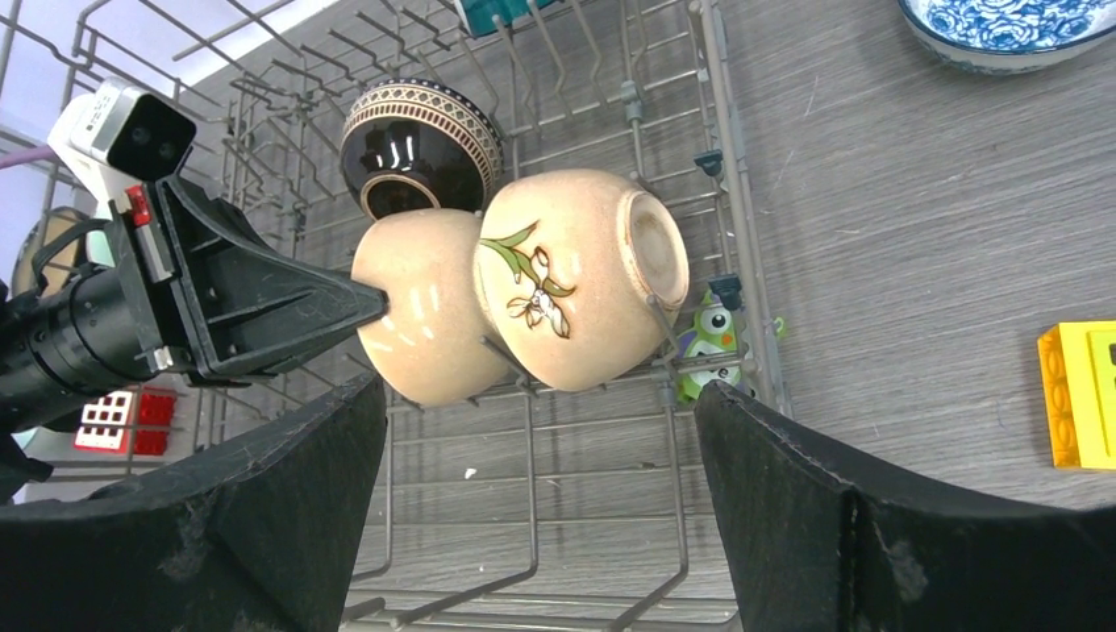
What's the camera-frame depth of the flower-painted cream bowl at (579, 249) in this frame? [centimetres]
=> Roughly 24.9 cm.
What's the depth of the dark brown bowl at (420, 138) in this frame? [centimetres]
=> Roughly 34.6 cm.
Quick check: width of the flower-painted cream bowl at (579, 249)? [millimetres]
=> My estimate is 99 mm.
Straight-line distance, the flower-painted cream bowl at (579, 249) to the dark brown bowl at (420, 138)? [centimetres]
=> Straight line: 15.6 cm.
